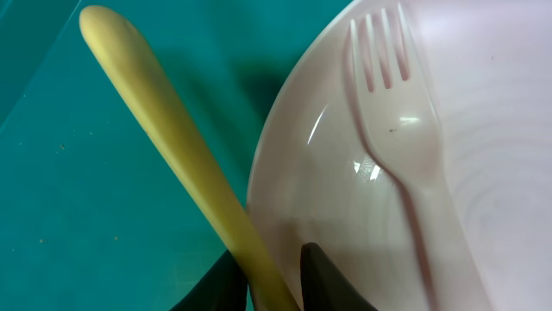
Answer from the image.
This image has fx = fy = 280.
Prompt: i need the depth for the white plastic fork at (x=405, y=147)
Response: 102 mm.

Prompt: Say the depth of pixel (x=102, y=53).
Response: 73 mm.

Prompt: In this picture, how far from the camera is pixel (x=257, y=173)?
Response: 103 mm.

